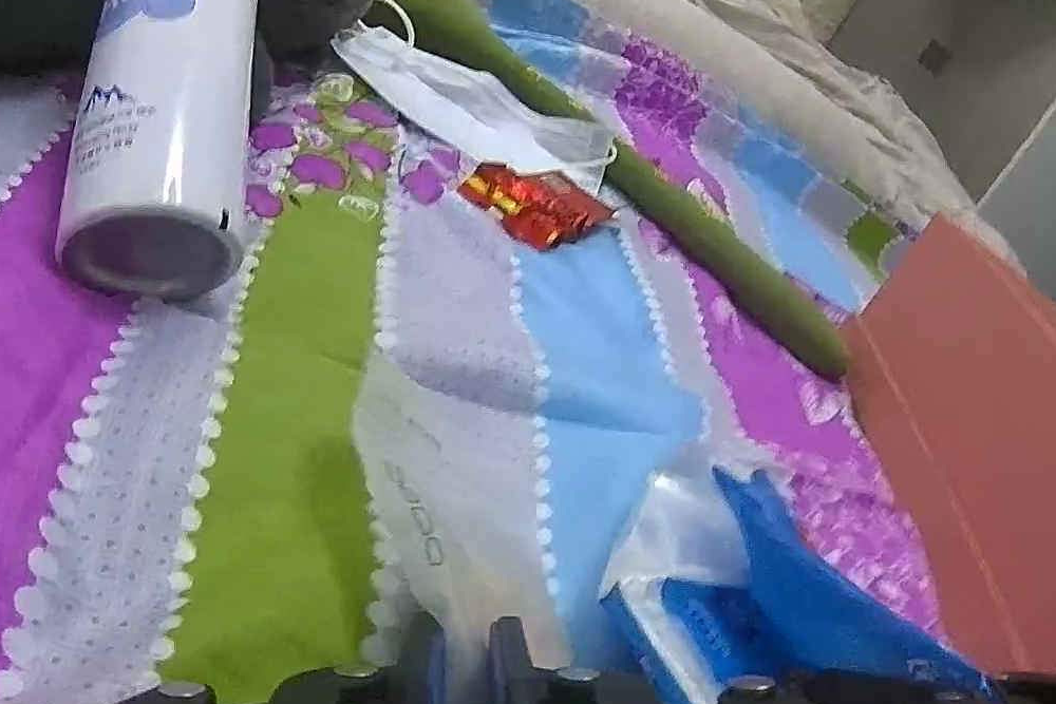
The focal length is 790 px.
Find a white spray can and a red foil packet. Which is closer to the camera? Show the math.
White spray can: at (154, 186), depth ~ 19.7 cm
Red foil packet: at (548, 210), depth ~ 35.8 cm
Comparison: 19.7 < 35.8
Closer: white spray can
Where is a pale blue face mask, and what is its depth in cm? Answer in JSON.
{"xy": [459, 106], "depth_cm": 44.1}
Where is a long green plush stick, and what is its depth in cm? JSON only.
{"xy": [448, 19], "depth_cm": 47.7}
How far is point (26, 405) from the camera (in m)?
0.165
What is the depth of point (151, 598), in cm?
15.3
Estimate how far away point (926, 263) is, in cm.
38.2
